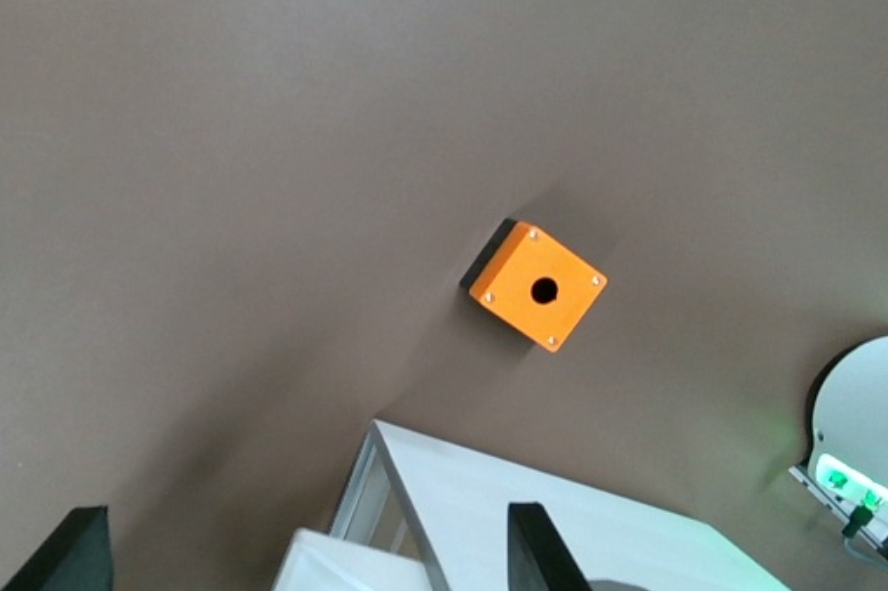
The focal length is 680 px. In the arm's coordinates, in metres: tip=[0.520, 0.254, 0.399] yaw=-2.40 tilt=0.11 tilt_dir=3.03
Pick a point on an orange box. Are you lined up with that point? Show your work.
Orange box: pixel (525, 276)
Spot straight below the gripper: (300, 248)
Gap right in the picture: about 0.171 m
Gap up in the picture: about -0.017 m
Picture right, in the arm's axes = (cos(yaw), sin(yaw)) = (cos(-2.40), sin(-2.40)) = (-0.737, -0.675)
Picture up, in the arm's axes = (-sin(yaw), cos(yaw)) = (0.675, -0.737)
Move = gap right * picture right + gap up * picture up = 0.171 * (-0.737, -0.675) + (-0.017) * (0.675, -0.737) = (-0.138, -0.103) m
New position = tip + move = (0.520, 0.254) + (-0.138, -0.103) = (0.382, 0.151) m
Length of the move = sqrt((-0.138)^2 + (-0.103)^2) = 0.172 m
Lined up (within 0.02 m)? 0.172 >= 0.02, so no
